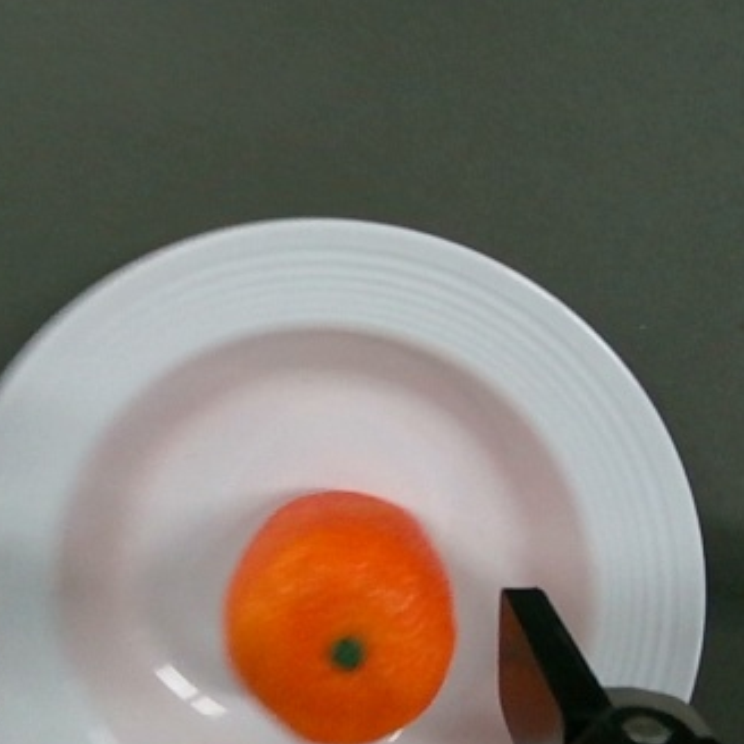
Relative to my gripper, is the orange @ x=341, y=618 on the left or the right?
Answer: right
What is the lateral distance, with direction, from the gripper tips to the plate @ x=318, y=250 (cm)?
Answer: right 1.5 centimetres
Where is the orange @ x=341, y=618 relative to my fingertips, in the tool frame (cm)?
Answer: right 2.1 centimetres, down 2.2 centimetres, forward 6.3 centimetres
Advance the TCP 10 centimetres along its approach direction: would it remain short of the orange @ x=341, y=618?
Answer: nope
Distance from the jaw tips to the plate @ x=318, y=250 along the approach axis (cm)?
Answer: 9.5 centimetres
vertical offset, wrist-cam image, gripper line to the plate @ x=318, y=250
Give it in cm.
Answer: up 7.3 centimetres
